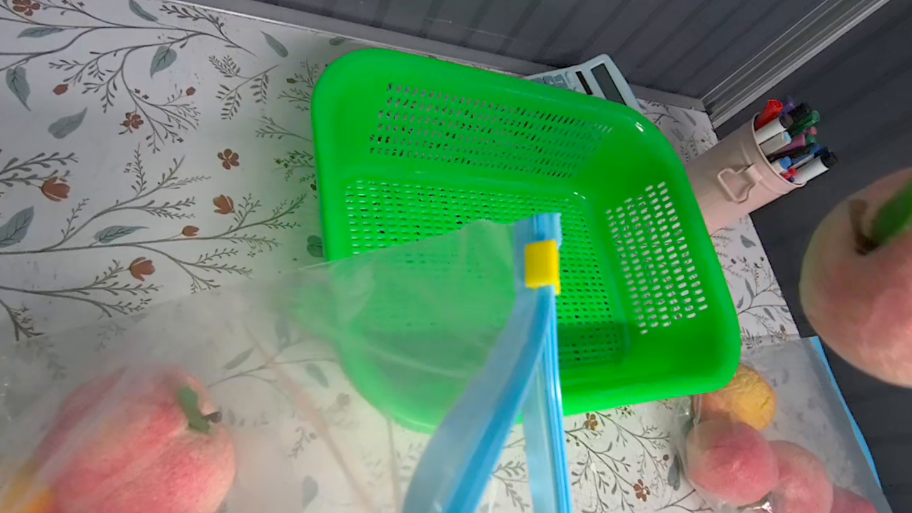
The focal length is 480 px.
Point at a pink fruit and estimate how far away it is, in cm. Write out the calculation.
Pixel: (731, 461)
Opposite edges: (714, 495), (749, 426)
Size in the image = √((749 − 714)² + (495 − 426)²) = 77 px
Actual size ≈ 6.9 cm
Depth = focal length × actual size ÷ size in the image = 480 × 6.9 ÷ 77 = 43.0 cm
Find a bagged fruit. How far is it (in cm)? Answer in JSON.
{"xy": [773, 455], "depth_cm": 45.6}
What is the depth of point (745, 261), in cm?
65.6
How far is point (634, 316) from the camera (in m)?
0.50
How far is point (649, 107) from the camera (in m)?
0.68
